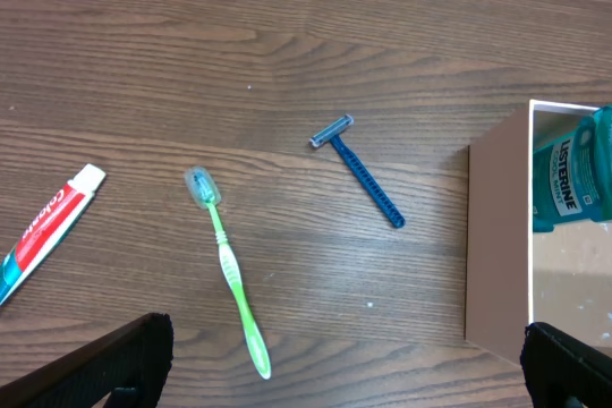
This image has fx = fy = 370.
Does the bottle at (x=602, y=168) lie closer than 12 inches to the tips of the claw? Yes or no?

Yes.

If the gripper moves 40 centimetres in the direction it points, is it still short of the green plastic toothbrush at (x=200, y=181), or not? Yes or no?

No.

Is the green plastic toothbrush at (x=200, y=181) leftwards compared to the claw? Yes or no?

Yes.

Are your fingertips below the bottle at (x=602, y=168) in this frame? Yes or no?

Yes.

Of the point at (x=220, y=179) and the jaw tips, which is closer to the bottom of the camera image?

The jaw tips.

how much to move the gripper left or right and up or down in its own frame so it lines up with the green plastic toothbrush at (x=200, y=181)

Left by 4.8 inches, then down by 1.8 inches.

